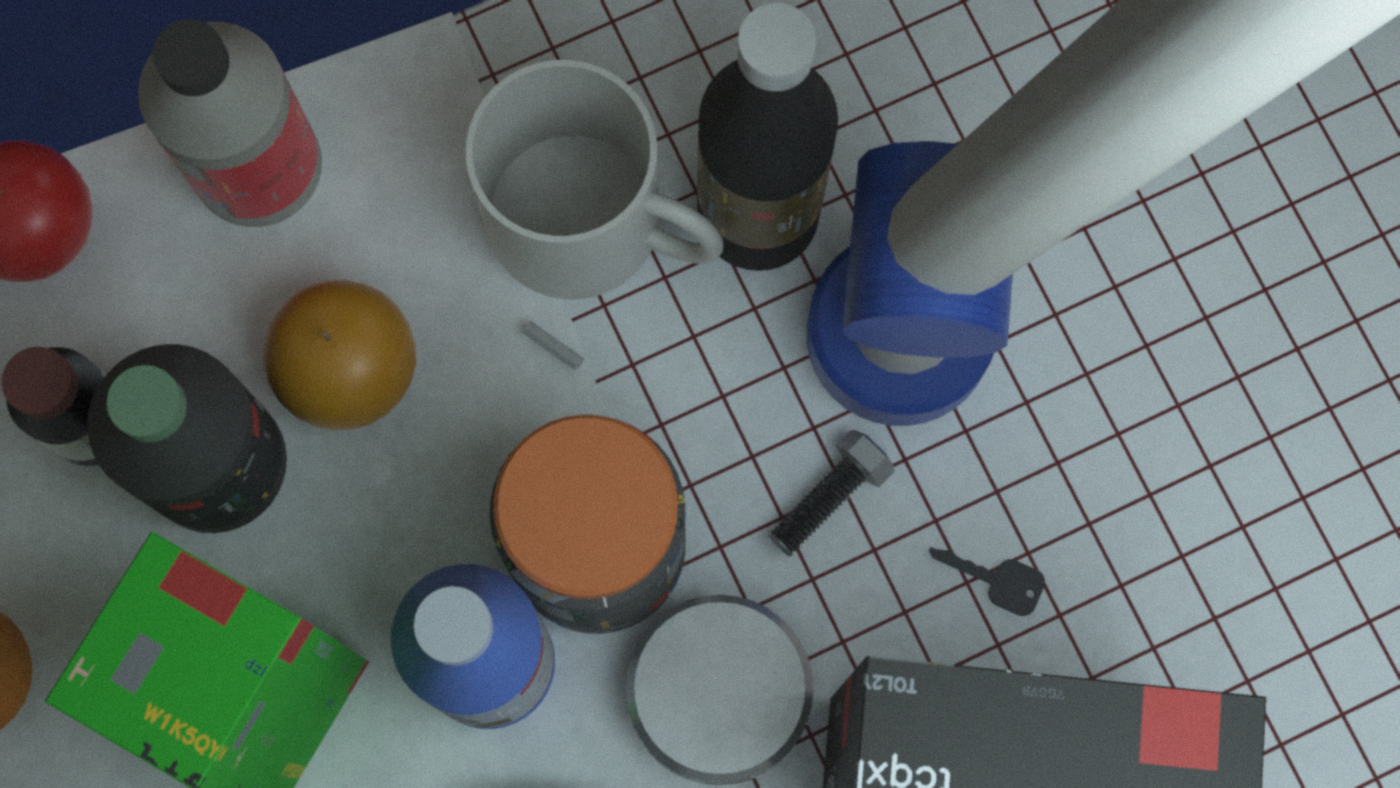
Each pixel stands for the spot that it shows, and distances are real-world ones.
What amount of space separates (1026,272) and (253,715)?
1.434 ft

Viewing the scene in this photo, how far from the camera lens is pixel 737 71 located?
34.91 inches

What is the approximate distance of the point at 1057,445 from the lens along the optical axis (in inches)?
41.74

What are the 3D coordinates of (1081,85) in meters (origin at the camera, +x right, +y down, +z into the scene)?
(0.120, -0.097, 0.699)

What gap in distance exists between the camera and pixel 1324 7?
1.893 feet

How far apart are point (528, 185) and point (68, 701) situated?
1.176 feet

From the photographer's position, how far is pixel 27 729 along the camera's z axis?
102.8 centimetres

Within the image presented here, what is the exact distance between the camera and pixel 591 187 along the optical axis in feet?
3.545

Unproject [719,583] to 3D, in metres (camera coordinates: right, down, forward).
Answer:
(0.009, 0.089, 1.046)

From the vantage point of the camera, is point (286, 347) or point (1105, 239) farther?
point (1105, 239)

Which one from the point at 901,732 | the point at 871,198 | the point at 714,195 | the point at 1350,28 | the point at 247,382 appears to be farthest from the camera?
the point at 247,382

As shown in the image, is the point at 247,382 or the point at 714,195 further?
the point at 247,382

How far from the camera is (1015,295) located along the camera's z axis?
3.529 feet

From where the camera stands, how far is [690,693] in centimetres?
99.9

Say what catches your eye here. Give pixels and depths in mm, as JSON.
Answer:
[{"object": "mug", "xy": [574, 181], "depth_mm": 1081}, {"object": "bottle", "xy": [473, 646], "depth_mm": 871}]

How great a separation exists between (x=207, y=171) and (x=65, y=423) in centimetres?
12.9

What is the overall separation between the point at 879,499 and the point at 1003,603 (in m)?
0.076

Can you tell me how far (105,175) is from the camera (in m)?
1.084
